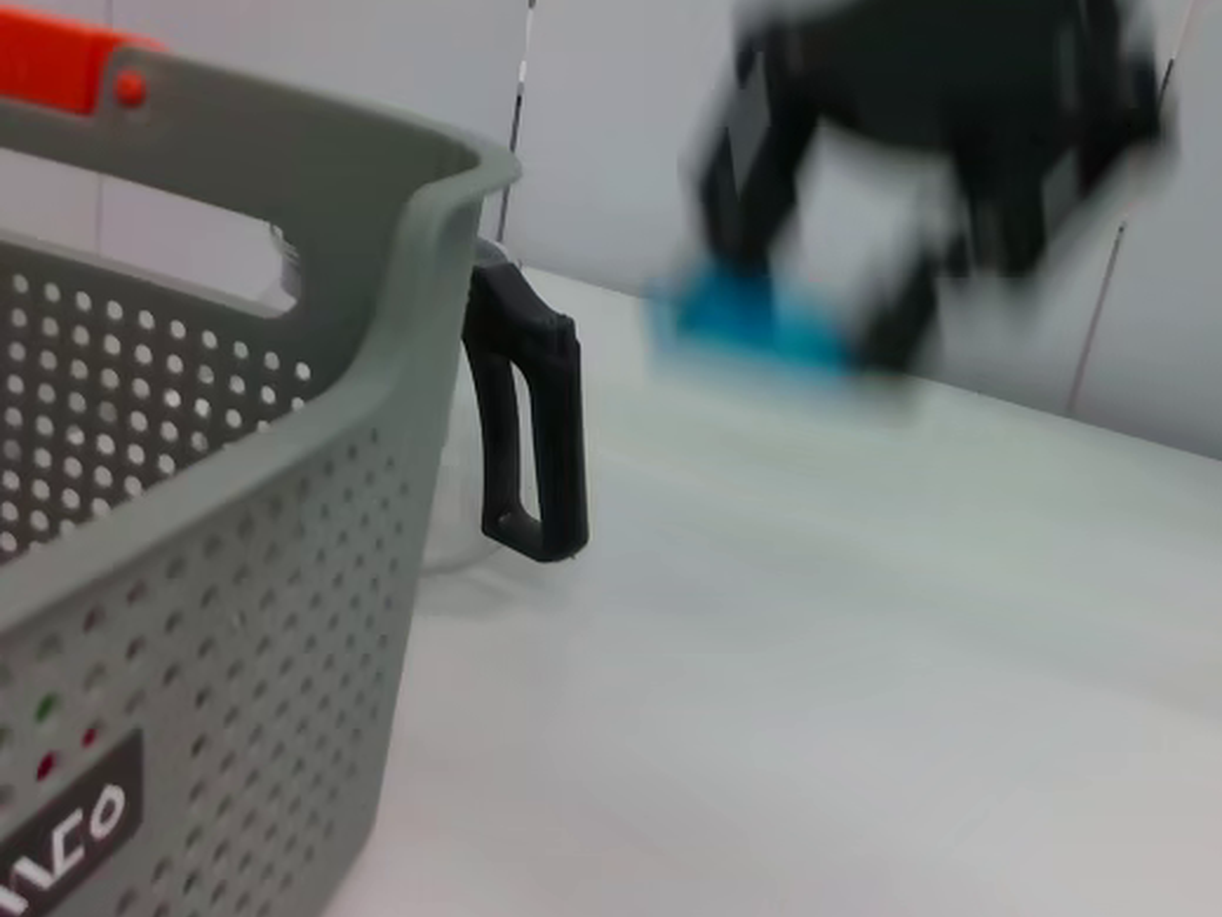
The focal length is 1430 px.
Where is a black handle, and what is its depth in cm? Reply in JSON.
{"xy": [513, 330], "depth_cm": 50.4}
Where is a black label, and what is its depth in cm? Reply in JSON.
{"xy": [90, 819], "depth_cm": 23.5}
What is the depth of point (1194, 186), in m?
0.85
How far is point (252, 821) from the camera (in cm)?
29.6
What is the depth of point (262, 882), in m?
0.31
